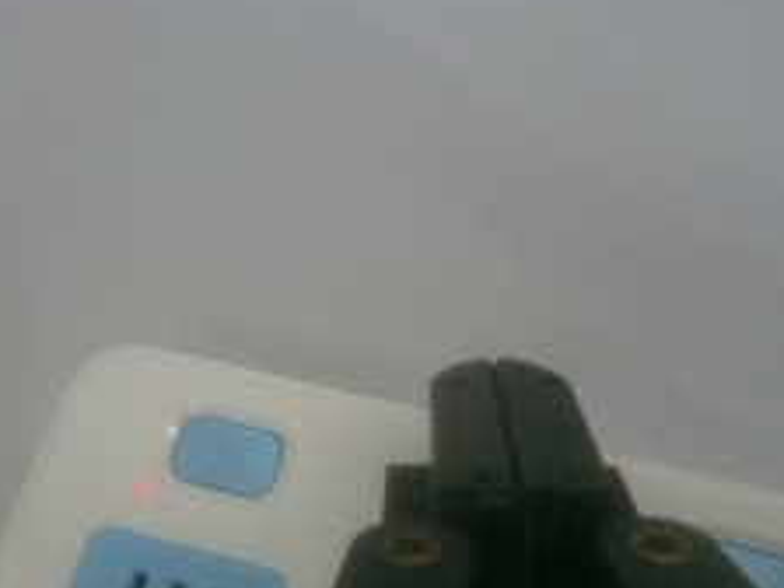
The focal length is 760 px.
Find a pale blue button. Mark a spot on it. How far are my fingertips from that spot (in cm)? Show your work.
Where the fingertips would meet: pixel (485, 429), depth ≈ 11.2 cm
Pale blue button: pixel (229, 449), depth ≈ 12.5 cm
Ahead = object depth − fingertip depth = 12.5 − 11.2 = 1.3 cm
Right of the fingertips ≈ -4.1 cm
Down from the fingertips ≈ 0.4 cm
Straight-line distance = √(ahead² + right² + down²) = √(1.3² + (-4.1)² + 0.4²) = 4.3 cm
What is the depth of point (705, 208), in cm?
16.9
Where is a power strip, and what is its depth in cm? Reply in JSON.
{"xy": [201, 495], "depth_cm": 12.2}
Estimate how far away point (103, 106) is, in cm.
18.5
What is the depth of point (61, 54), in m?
0.191
